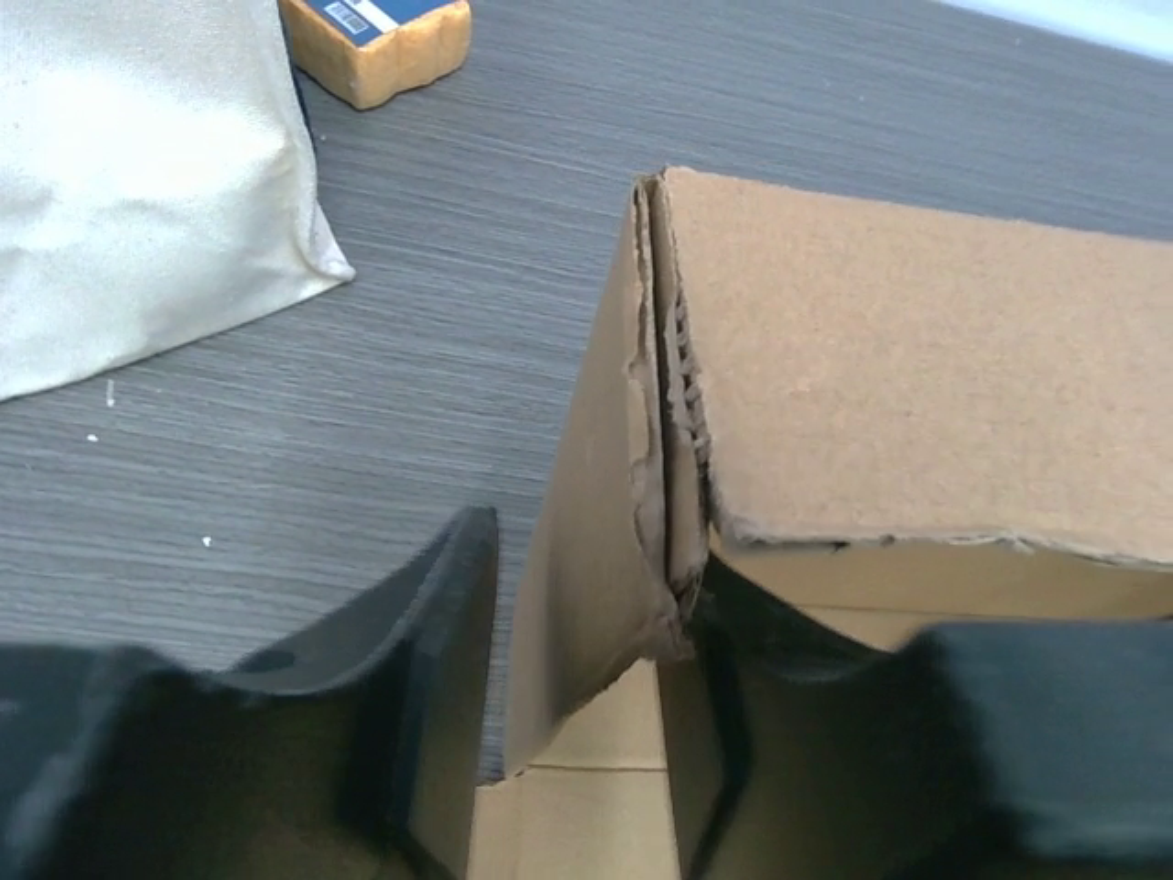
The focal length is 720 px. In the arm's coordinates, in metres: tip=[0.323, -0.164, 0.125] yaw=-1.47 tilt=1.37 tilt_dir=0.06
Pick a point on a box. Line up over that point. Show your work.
Box: at (898, 411)
Spot straight below the gripper: (572, 532)
Error right in the image ≈ 0.031 m
Error up in the image ≈ -0.005 m (measured parallel to the ground, though from here the point appears above the landing spot)
Image right, in the arm's axes = (cos(yaw), sin(yaw)) = (cos(-1.47), sin(-1.47)) = (0.101, -0.995)
Image up, in the arm's axes = (-sin(yaw), cos(yaw)) = (0.995, 0.101)
Move = error right × image right + error up × image up = 0.031 × (0.101, -0.995) + (-0.005) × (0.995, 0.101) = (-0.002, -0.031) m
Target = tip + move = (0.323, -0.164) + (-0.002, -0.031) = (0.321, -0.195) m
Length of the move = √((-0.002)² + (-0.031)²) = 0.031 m
Lined up before moving (within 0.02 m)? 0.031 ≥ 0.02, so no
